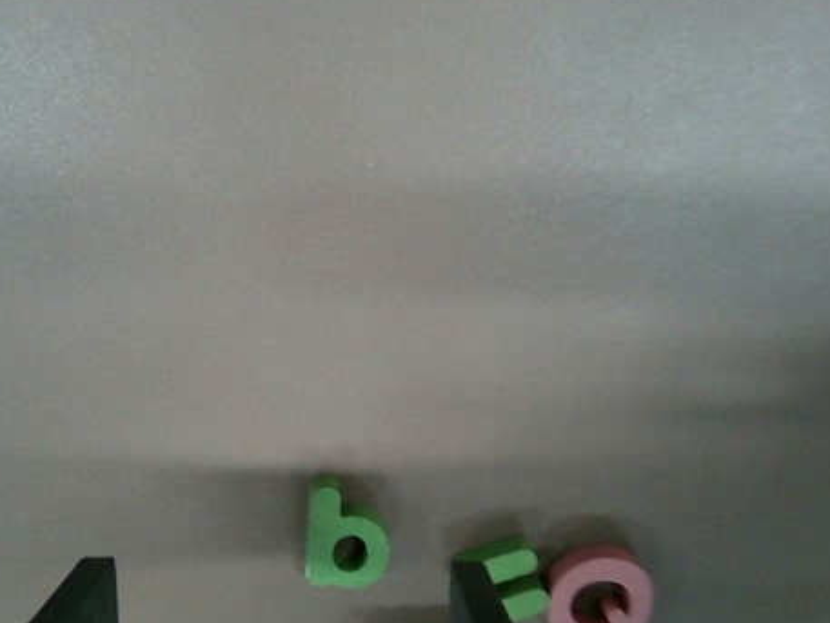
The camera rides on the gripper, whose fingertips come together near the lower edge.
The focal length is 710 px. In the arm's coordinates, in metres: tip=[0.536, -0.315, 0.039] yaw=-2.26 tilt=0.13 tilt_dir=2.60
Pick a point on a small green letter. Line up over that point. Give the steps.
Small green letter: at (345, 554)
Where the gripper would land: (288, 517)
Error right in the image: about 0.018 m
Error up in the image: about -0.012 m
Image right, in the arm's axes = (cos(yaw), sin(yaw)) = (cos(-2.26), sin(-2.26)) = (-0.636, -0.772)
Image up, in the arm's axes = (-sin(yaw), cos(yaw)) = (0.772, -0.636)
Move = error right * image right + error up * image up = 0.018 * (-0.636, -0.772) + (-0.012) * (0.772, -0.636) = (-0.021, -0.006) m
New position = tip + move = (0.536, -0.315) + (-0.021, -0.006) = (0.515, -0.321) m
Length of the move = sqrt((-0.021)^2 + (-0.006)^2) = 0.022 m
Lined up already (within 0.02 m)? 0.022 >= 0.02, so no
